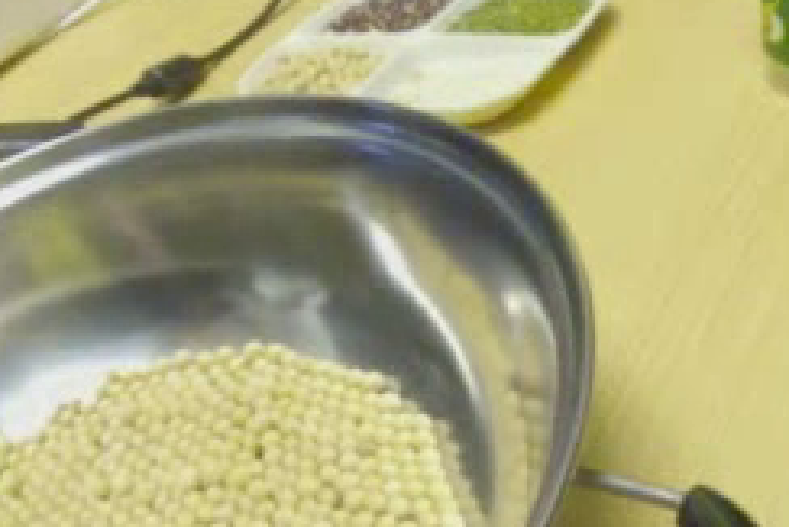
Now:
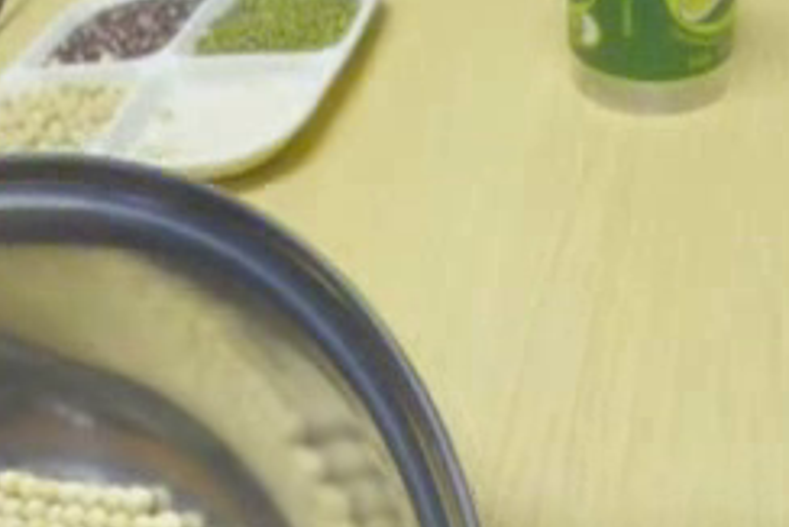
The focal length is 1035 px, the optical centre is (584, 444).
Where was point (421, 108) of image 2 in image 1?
[633, 87]
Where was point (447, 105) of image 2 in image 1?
[655, 86]
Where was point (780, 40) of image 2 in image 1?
out of view
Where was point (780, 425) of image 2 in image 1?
out of view
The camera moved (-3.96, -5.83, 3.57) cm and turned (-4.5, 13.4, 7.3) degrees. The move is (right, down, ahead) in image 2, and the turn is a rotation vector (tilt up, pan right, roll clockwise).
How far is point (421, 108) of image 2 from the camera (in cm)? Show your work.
In image 1: (633, 87)
Lens distortion: too large to triangulate
Estimated depth ≈ 37.4 cm
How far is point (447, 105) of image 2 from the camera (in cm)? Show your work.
In image 1: (655, 86)
Lens distortion: too large to triangulate
Estimated depth ≈ 37.5 cm
